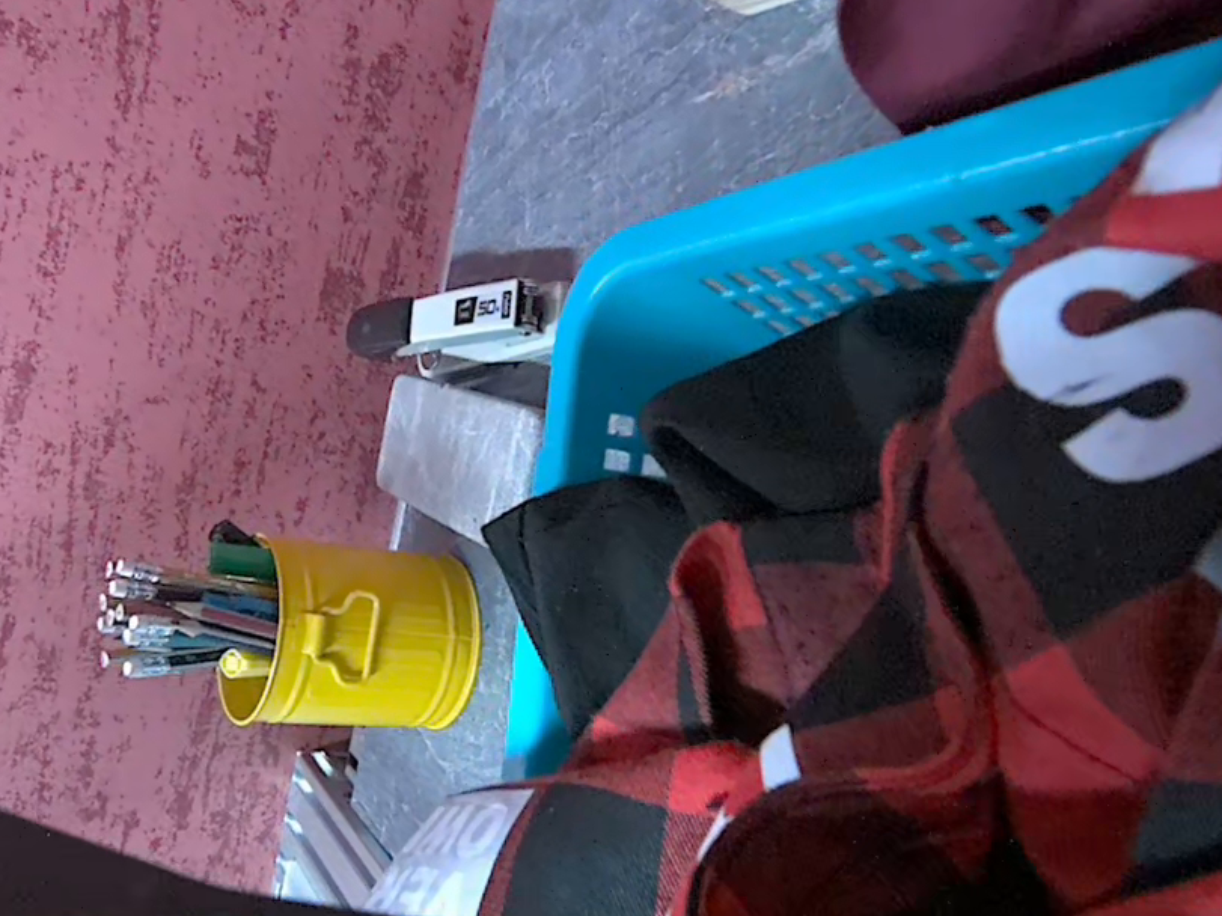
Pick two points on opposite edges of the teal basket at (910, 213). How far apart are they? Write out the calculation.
Real size ≈ 18.0 cm
Edges: (549, 400), (1155, 59)
Apparent size = √((1155 - 549)² + (400 - 59)²) = 695 px
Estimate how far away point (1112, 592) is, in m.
0.147
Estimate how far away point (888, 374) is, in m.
0.230
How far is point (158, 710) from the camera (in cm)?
68.7
